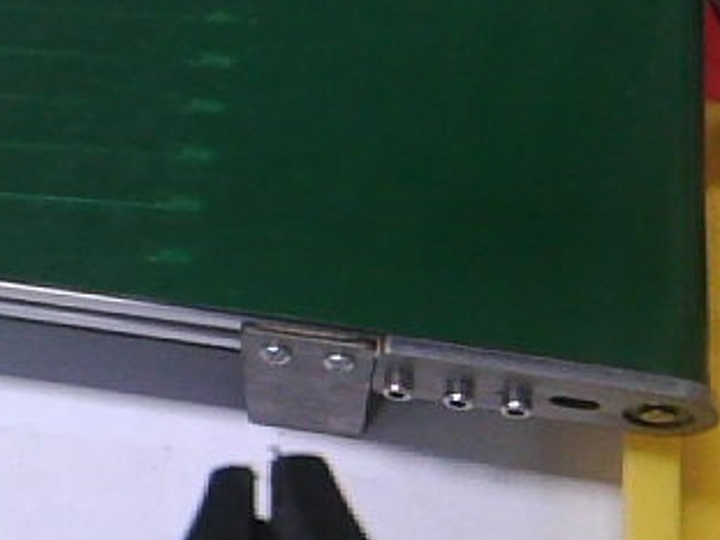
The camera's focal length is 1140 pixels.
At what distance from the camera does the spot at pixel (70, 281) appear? It's roughly 27.4 cm from the lens.
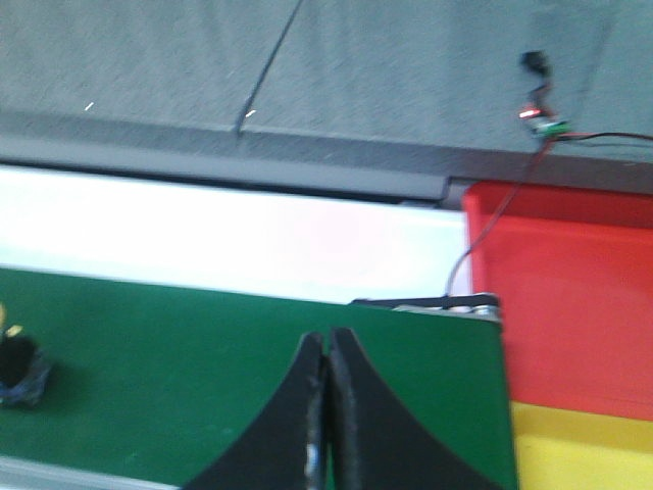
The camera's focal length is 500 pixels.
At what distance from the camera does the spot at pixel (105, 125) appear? It's roughly 54.0 cm from the lens.
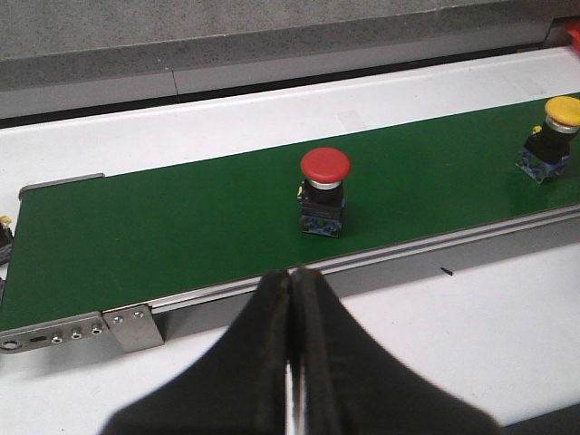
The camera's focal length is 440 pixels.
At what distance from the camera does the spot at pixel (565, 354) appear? It's roughly 38.1 cm from the lens.
